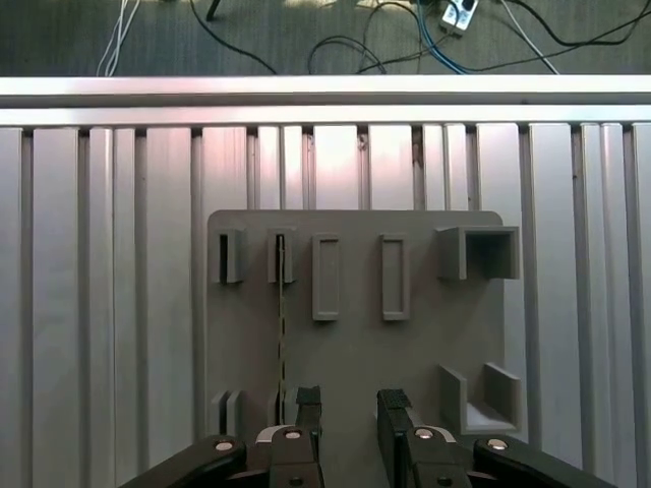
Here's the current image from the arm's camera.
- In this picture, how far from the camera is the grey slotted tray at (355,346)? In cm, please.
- 27.8 cm
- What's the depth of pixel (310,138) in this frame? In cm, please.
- 29.5 cm
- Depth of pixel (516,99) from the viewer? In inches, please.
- 11.7 in
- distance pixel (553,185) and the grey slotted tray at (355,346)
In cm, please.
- 18.7 cm
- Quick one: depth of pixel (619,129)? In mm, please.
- 297 mm
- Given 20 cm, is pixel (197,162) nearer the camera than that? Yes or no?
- no
